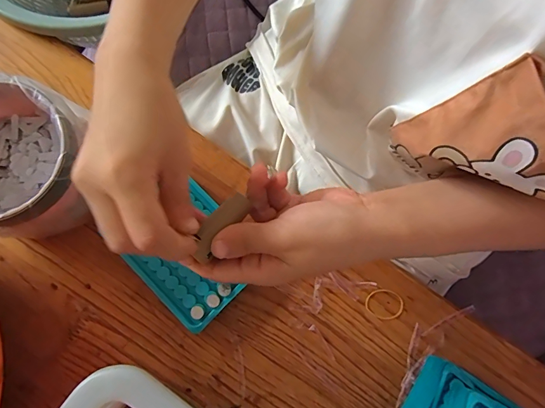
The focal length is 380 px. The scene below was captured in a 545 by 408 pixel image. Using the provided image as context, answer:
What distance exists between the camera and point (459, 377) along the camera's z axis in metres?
0.321

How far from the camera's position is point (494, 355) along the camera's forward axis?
36.4 centimetres

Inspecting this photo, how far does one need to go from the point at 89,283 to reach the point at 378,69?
311 millimetres

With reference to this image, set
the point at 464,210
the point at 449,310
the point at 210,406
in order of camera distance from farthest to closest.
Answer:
the point at 449,310 → the point at 210,406 → the point at 464,210

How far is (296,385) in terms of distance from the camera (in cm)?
34.2

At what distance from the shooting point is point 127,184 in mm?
183

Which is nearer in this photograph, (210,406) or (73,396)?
(73,396)

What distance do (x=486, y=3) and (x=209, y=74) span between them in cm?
31.1

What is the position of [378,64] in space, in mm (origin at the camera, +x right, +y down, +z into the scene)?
(80, -106, 292)

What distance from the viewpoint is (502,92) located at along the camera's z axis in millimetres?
208

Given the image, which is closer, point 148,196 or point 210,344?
point 148,196

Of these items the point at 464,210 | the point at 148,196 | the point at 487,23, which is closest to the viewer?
the point at 148,196

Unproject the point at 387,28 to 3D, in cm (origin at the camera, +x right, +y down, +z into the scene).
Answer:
(7.9, -12.2, 26.8)

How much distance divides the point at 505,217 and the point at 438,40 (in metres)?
0.124

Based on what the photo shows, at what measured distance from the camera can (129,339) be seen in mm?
338

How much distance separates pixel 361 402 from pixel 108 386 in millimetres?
229

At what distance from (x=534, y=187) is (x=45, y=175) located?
36.6 centimetres

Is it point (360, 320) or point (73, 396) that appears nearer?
point (73, 396)

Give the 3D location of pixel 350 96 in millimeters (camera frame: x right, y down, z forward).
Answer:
(65, -90, 322)

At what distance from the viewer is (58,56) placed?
0.380 metres

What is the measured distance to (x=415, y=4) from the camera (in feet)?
0.794

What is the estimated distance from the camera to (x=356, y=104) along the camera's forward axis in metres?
0.326

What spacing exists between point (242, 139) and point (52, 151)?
0.185 meters
